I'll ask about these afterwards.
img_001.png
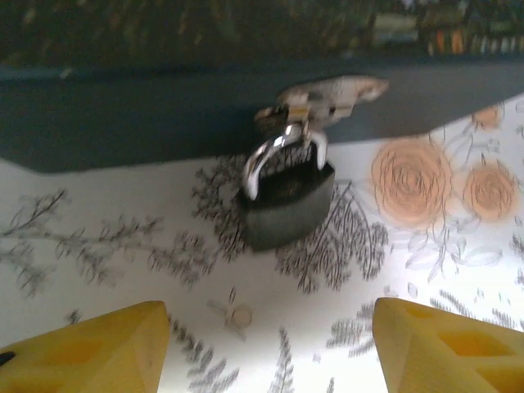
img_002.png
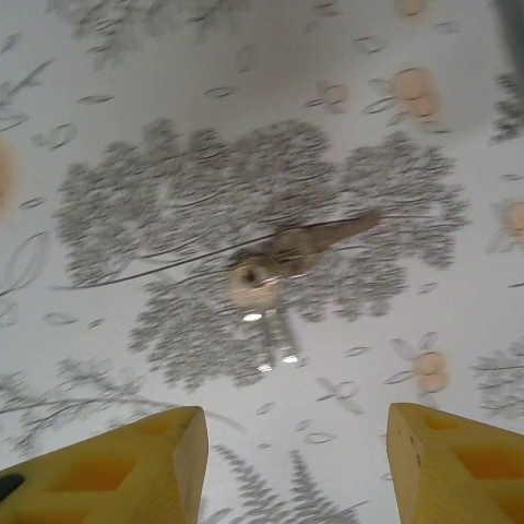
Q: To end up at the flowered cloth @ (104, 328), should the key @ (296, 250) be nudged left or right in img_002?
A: left
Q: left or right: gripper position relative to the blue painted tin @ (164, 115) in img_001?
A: right
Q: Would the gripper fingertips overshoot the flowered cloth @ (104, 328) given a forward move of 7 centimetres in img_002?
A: Yes.
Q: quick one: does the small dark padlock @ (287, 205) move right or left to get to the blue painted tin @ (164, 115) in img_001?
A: left
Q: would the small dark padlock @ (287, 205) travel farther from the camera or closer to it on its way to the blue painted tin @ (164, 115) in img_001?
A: closer
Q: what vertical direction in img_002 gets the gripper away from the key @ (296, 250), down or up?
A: down
